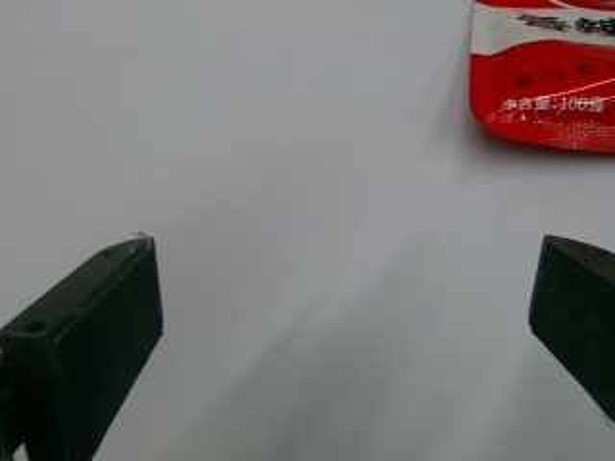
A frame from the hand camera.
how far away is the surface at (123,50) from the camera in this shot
I'd say 9.8 inches.
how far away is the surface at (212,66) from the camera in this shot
I'd say 9.2 inches.
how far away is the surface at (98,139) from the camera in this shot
I'd say 8.2 inches.
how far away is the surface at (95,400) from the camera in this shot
I'd say 2.7 inches.
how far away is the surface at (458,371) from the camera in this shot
I'd say 5.3 inches.
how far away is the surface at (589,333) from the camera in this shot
I'd say 3.1 inches.
